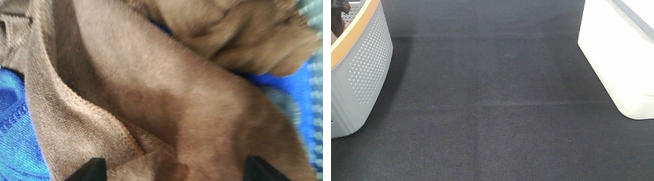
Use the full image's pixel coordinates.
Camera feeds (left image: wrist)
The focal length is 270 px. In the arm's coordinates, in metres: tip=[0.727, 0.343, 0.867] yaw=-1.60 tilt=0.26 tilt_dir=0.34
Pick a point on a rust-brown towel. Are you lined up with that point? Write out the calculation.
Rust-brown towel: at (180, 96)
Going straight down, the gripper lands at: (180, 143)
Gap right in the picture ~ 0.000 m
Gap up in the picture ~ 0.032 m
Picture right, in the arm's axes = (cos(yaw), sin(yaw)) = (cos(-1.60), sin(-1.60)) = (-0.029, -1.000)
Picture up, in the arm's axes = (-sin(yaw), cos(yaw)) = (1.000, -0.029)
Move = gap right * picture right + gap up * picture up = 0.000 * (-0.029, -1.000) + 0.032 * (1.000, -0.029) = (0.032, -0.001) m
New position = tip + move = (0.727, 0.343) + (0.032, -0.001) = (0.759, 0.342) m
Length of the move = sqrt(0.032**2 + (-0.001)**2) = 0.032 m
Lined up (within 0.02 m)? 0.032 >= 0.02, so no
